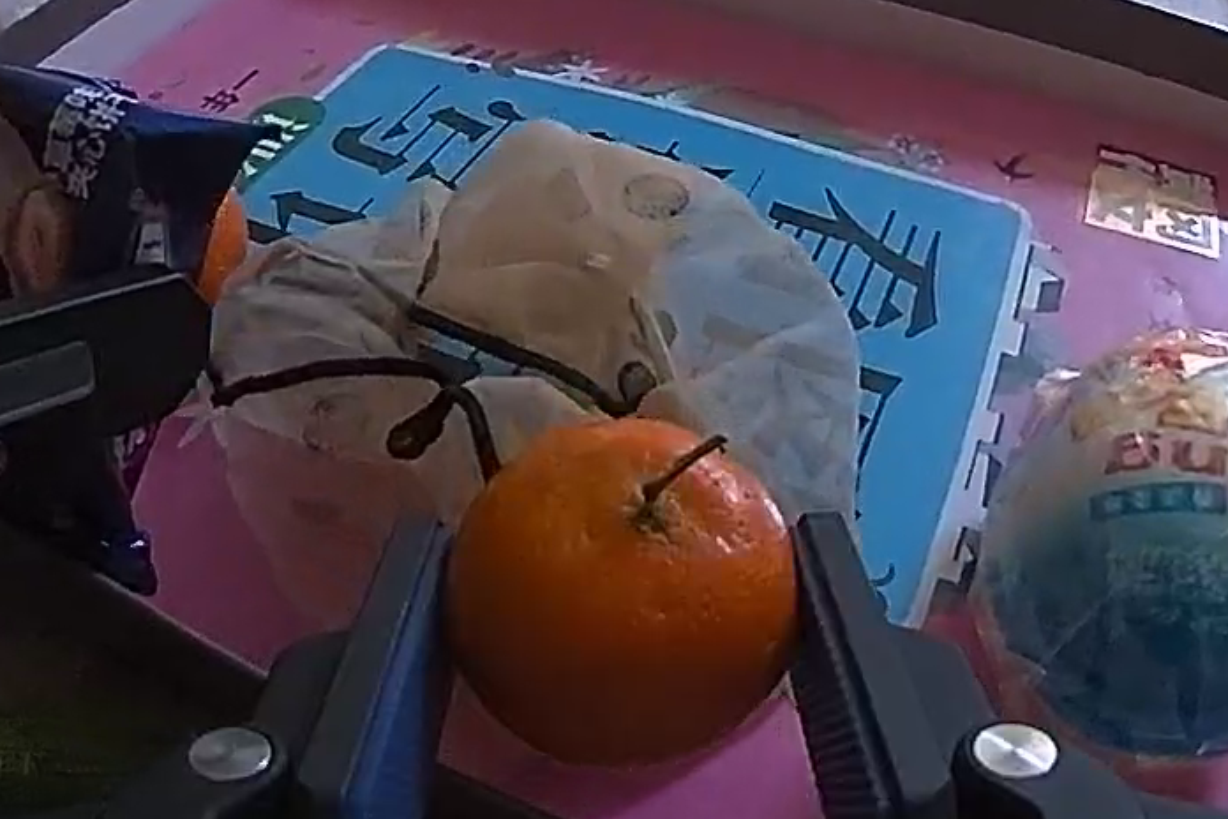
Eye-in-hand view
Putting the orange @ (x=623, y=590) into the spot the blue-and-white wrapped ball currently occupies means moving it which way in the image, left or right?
Right.
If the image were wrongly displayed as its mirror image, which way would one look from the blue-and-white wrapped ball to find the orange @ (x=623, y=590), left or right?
Right.
